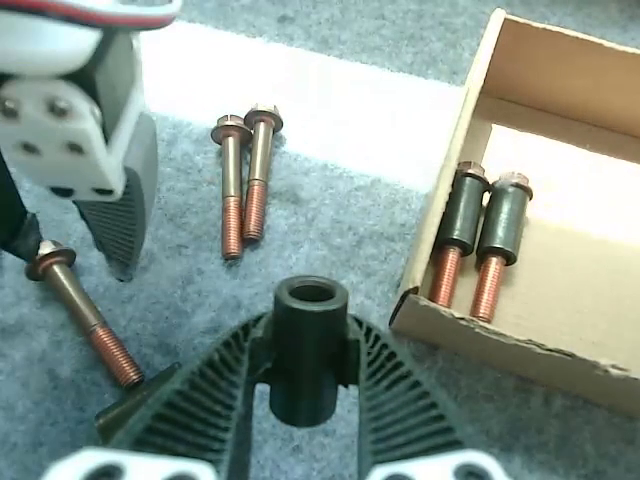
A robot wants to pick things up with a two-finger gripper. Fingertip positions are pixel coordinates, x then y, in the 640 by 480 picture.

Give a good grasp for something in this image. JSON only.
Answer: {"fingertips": [[198, 177], [291, 187]]}

